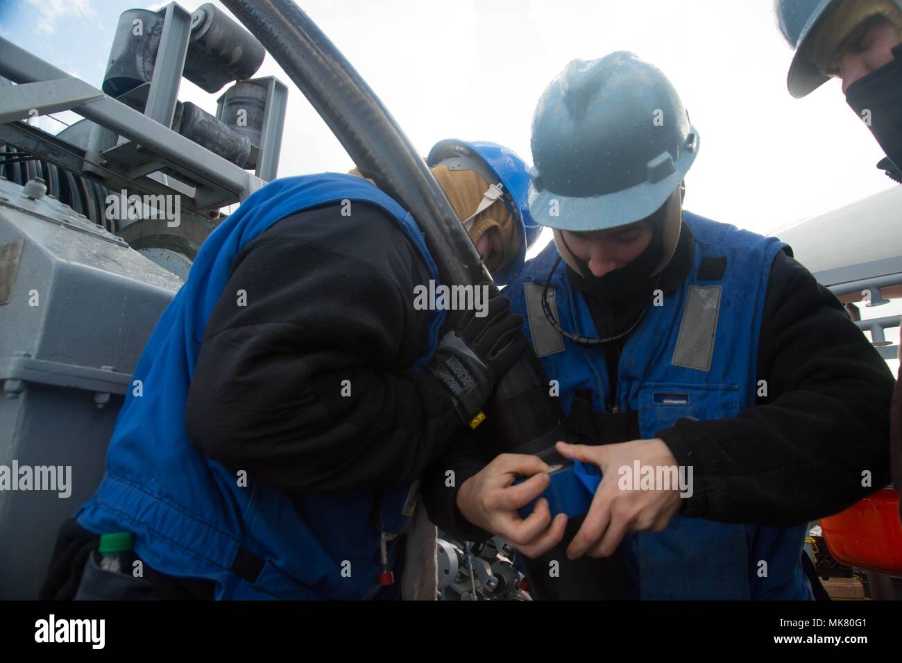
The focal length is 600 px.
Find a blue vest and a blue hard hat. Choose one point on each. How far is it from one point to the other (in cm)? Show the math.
Blue vest: pixel (209, 494), depth ~ 67.9 cm
Blue hard hat: pixel (607, 144), depth ~ 90.5 cm
Difference in the image plane ~ 68.5 cm
Depth difference = 90.5 - 67.9 = 22.6 cm
Straight-line distance = sqrt(difference in the image plane**2 + depth difference**2) = sqrt(68.5**2 + 22.6**2) = 72.1 cm
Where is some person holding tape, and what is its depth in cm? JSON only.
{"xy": [671, 367], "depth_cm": 89.1}
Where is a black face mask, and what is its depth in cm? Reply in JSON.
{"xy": [628, 271], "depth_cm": 93.9}
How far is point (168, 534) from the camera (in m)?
0.65
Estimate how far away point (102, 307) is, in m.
0.87
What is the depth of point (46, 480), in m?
0.81
